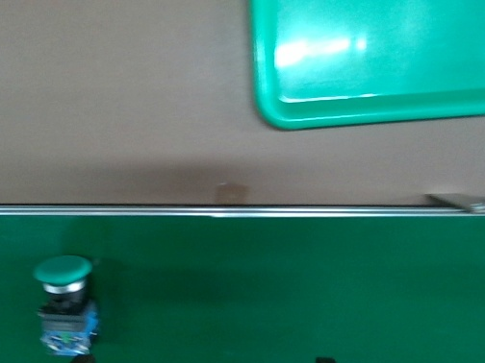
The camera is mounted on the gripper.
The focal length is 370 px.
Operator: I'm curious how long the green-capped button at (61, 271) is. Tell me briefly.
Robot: Best guess, 4.2 cm.
